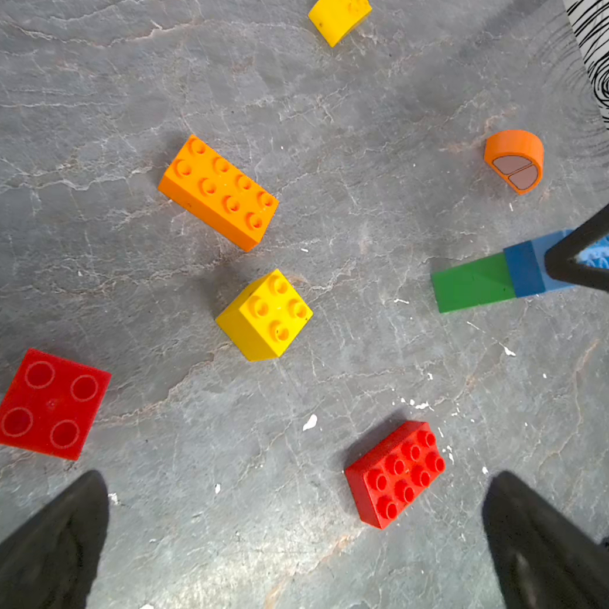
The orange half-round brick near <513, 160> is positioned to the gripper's right.
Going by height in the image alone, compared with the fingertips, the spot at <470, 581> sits lower.
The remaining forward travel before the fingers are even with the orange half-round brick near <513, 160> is 343 mm.
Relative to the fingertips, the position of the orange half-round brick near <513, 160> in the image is higher.
